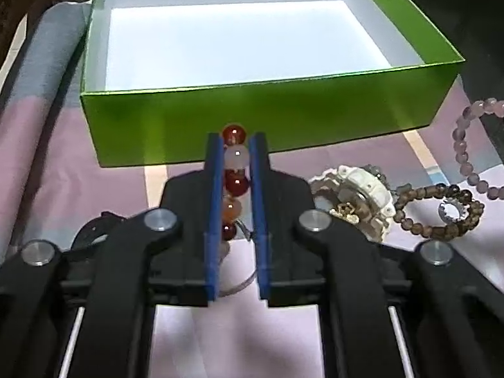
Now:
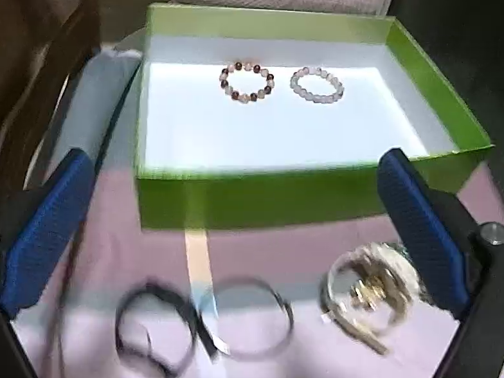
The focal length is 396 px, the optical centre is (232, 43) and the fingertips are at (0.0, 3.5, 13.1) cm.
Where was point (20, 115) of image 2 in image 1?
out of view
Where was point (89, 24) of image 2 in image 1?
out of view
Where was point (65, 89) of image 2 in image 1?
[23, 35]
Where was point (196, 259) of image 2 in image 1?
[155, 188]
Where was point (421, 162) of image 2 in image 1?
[384, 74]
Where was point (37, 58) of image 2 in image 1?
out of view
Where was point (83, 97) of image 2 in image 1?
[41, 41]
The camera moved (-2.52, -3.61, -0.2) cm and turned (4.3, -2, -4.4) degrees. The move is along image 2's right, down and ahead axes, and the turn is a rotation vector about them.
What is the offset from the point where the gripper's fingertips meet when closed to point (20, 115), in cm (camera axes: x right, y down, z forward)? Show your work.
Same point in image 1: out of view, so can't triangulate
Depth ~ 20.5 cm
Right of the camera ~ -12.4 cm
Down from the camera ~ 4.2 cm
From the fingertips = (right, down, depth) - fingertips = (-12.4, 4.2, 20.5) - (0.0, 3.5, 13.1) = (-12.4, 0.7, 7.4) cm
Between the fingers? no
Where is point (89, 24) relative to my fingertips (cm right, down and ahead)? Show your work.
Same point in image 1: out of view, so can't triangulate
Depth ~ 34.5 cm
Right of the camera ~ -13.1 cm
Down from the camera ~ -1.7 cm
From the fingertips = (right, down, depth) - fingertips = (-13.1, -1.7, 34.5) - (0.0, 3.5, 13.1) = (-13.1, -5.2, 21.4) cm
Between the fingers? no
